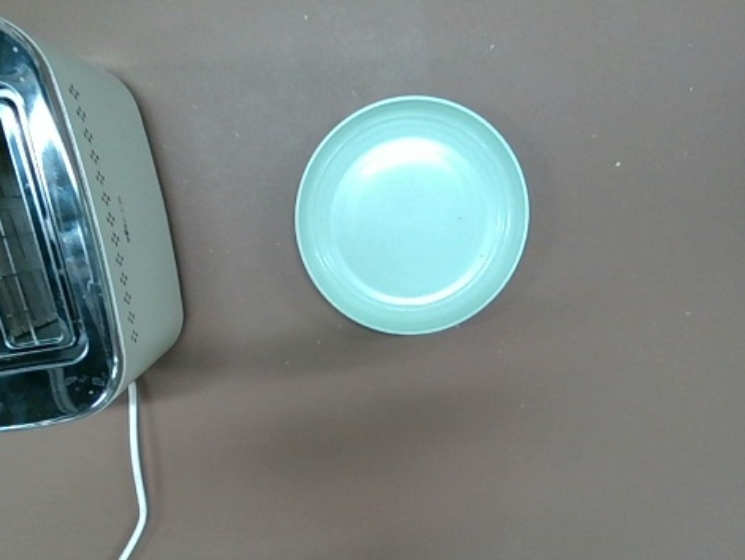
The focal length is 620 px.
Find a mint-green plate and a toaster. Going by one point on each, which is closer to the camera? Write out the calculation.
Mint-green plate: pixel (412, 213), depth ≈ 53.8 cm
Toaster: pixel (126, 243), depth ≈ 42.4 cm
Comparison: 42.4 < 53.8
Answer: toaster
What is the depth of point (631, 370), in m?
0.583
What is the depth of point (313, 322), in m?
0.570
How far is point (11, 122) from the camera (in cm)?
35.2
